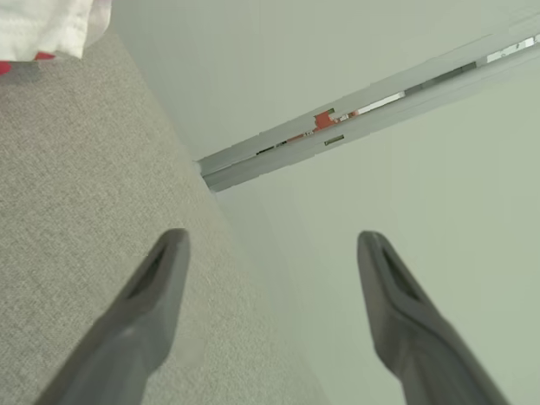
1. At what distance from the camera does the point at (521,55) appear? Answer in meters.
That's 0.654 meters.
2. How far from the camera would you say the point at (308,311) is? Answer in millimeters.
Depth: 935 millimeters.
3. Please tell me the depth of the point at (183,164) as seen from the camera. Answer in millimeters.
I'd estimate 403 millimeters.
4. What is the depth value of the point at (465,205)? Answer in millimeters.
784 millimeters from the camera.
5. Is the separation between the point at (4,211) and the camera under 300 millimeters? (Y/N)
Y
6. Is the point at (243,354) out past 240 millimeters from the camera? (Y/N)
Y
